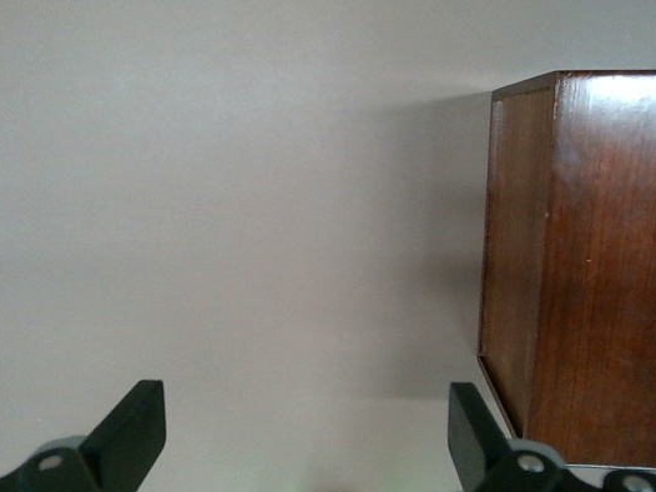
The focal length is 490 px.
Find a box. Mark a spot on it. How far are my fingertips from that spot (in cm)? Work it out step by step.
Where the fingertips would meet: at (306, 408), depth ~ 16.4 cm
Box: at (619, 269), depth ~ 39.5 cm
Ahead = object depth - fingertip depth = 39.5 - 16.4 = 23.1 cm
Right of the fingertips ~ 24.3 cm
Down from the fingertips ~ -2.6 cm
Distance = sqrt(ahead**2 + right**2 + down**2) = sqrt(23.1**2 + 24.3**2 + (-2.6)**2) = 33.6 cm
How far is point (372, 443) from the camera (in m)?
0.674
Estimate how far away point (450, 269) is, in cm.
61.8
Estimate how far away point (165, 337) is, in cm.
66.5
